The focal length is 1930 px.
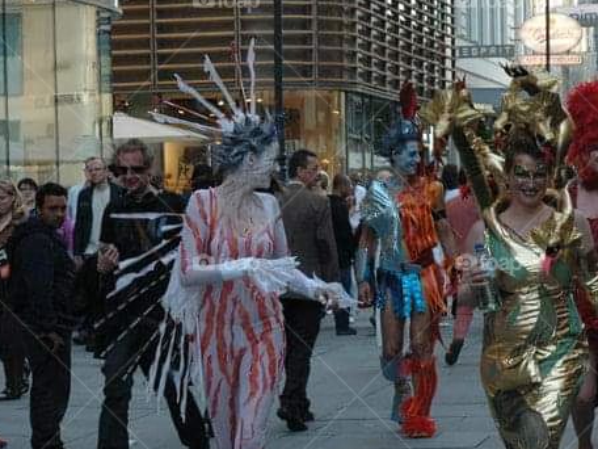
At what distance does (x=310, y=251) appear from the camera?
1292 centimetres

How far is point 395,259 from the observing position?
1251 cm

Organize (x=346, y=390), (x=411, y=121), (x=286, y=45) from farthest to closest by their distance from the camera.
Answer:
(x=286, y=45) → (x=346, y=390) → (x=411, y=121)

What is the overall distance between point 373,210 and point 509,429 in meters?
5.15

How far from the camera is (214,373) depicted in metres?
7.61

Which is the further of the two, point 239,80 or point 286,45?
point 286,45

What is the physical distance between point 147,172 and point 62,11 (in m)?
14.9

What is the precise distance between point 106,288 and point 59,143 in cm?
1479

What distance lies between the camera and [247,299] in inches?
301

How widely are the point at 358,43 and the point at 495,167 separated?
2811 centimetres

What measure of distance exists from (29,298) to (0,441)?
138cm

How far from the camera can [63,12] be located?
2438 centimetres

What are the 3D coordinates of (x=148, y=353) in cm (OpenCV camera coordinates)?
(-70, 60, 894)

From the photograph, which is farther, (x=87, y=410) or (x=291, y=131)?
(x=291, y=131)

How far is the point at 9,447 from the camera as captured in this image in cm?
1205

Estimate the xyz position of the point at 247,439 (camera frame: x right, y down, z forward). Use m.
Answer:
(-0.20, 0.83, 7.50)

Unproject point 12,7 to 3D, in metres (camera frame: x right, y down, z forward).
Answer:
(-3.38, -2.56, 22.79)

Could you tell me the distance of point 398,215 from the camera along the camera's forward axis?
1258cm

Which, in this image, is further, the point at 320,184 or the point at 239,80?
the point at 320,184

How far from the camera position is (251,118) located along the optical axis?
7757 millimetres

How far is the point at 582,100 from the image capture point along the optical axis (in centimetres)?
947

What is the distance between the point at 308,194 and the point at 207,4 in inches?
806

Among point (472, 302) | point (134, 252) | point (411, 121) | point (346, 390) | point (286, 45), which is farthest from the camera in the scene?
point (286, 45)
